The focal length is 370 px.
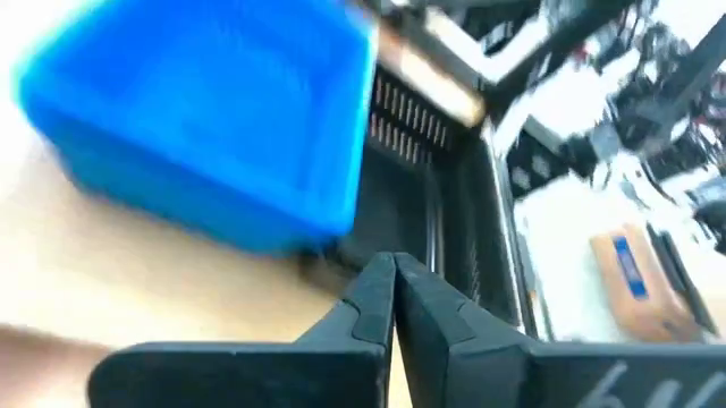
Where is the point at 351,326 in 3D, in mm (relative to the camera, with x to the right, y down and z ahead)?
(-2, 20, 62)

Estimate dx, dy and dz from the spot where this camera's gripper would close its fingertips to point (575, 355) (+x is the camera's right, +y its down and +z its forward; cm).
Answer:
(1.0, -0.5, -7.5)

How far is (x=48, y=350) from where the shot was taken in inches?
5.87

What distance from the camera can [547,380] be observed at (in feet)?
0.117

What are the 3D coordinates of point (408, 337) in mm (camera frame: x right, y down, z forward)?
(10, 29, 83)

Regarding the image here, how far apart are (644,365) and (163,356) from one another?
46 mm

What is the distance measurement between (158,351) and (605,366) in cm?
4.2

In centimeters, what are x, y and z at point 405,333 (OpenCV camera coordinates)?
(0.9, 3.0, 8.6)

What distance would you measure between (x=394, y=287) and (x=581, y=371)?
0.050 meters

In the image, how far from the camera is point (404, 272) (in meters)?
0.088

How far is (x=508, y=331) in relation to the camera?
0.062 meters

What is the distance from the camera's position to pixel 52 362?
0.149m

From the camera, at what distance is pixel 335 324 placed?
6.3cm

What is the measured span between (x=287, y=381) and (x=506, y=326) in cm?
4.3

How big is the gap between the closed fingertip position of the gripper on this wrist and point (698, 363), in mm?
78

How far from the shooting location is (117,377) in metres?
0.033

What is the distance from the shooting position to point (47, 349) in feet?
0.490

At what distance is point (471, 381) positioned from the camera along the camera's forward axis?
52 mm

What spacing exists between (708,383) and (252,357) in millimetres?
45
